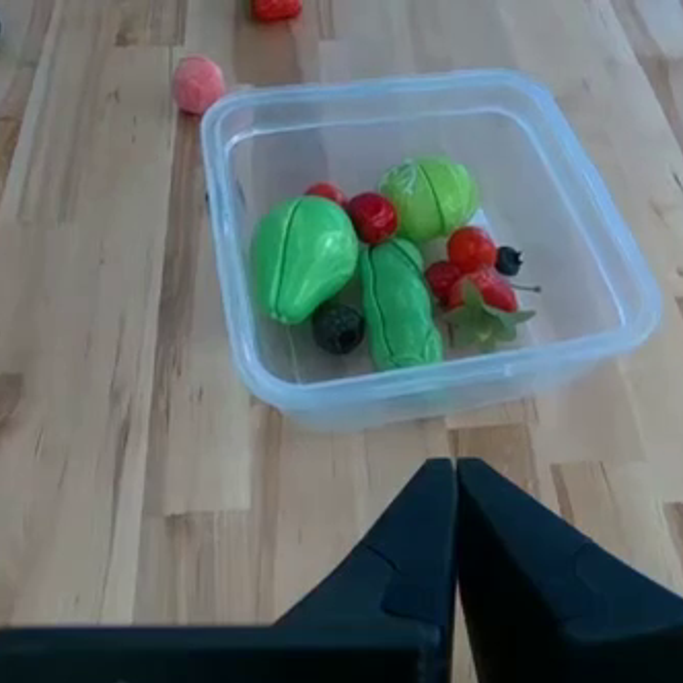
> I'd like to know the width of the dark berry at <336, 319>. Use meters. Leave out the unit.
0.025
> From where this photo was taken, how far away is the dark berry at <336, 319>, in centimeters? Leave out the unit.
31.5
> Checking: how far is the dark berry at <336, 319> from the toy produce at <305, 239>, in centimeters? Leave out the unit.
4.0
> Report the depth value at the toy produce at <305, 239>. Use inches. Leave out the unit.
11.9
